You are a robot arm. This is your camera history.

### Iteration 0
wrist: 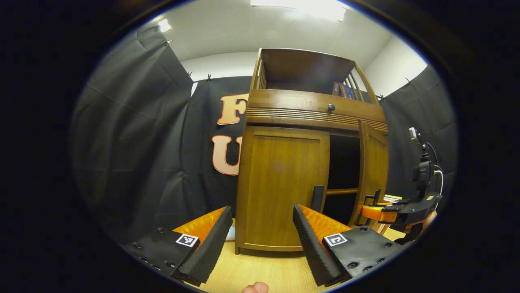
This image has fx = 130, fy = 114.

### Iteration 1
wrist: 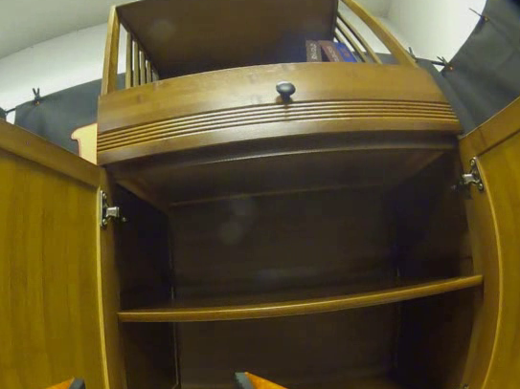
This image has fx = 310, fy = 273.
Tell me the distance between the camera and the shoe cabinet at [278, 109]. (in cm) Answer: ~41.1 centimeters
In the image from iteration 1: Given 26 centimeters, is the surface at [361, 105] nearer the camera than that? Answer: No
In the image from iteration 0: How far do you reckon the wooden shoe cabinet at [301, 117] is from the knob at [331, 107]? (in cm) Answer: ~11.4 centimeters
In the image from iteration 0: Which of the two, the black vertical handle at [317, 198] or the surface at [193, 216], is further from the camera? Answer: The surface at [193, 216]
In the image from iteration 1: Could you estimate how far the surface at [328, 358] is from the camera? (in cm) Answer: ~65.5 centimeters
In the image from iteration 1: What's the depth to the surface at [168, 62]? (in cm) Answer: ~84.1 centimeters
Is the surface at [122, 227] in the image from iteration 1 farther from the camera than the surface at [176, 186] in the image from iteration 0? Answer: No
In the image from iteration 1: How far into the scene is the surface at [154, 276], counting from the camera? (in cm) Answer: ~55.0 centimeters
